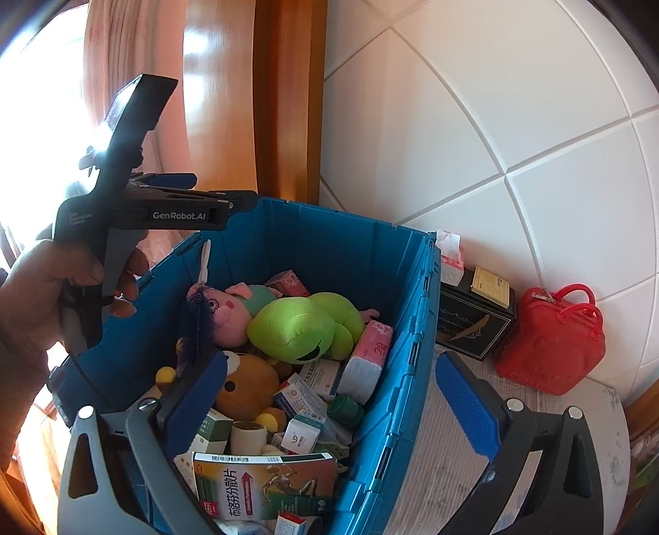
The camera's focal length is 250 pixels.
Q: How does the black box at [472, 324] compare with the green plush toy in distance from the camera? Answer farther or closer.
A: farther
Q: Left or right: which way does the black box at [472, 324] travel to reach the green plush toy in this shot?
A: left
Q: Quick one: the green plush toy narrower than 20 centimetres? Yes or no?
A: Yes
